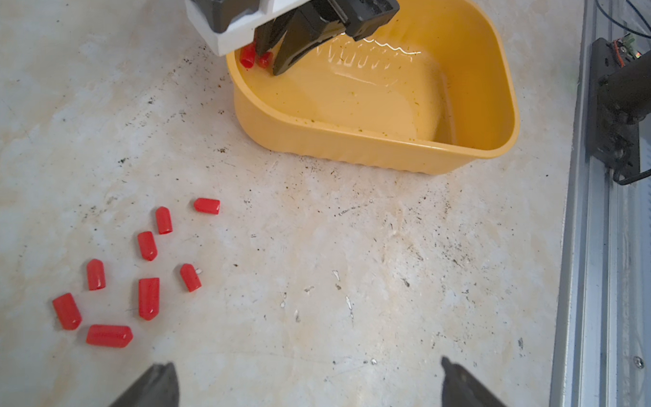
The spot at [14, 185] — depth?
[a] 18.9 cm
[b] 11.6 cm
[c] 4.4 cm
[d] 7.1 cm
a
Tell me how far into the scene the spot at [94, 266] sits, measured from the camera.
[a] 10.8 cm
[b] 6.1 cm
[c] 3.4 cm
[d] 19.0 cm
d
Between the spot at [321, 156] and the spot at [547, 289], which is further from where the shot was taken?
[a] the spot at [321, 156]
[b] the spot at [547, 289]
b
the camera and the spot at [515, 361] less than 61 cm apart?
[a] Yes
[b] No
a
Need the farther of the spot at [215, 90] and the spot at [369, 126] from the camera.
[a] the spot at [369, 126]
[b] the spot at [215, 90]
a
The spot at [515, 361] to the spot at [215, 90], how far?
[a] 32.7 cm
[b] 62.8 cm
[c] 120.5 cm
[d] 231.3 cm
a
How far are the spot at [321, 156] and the spot at [94, 266] from each other?
[a] 29.2 cm
[b] 10.4 cm
[c] 17.4 cm
c
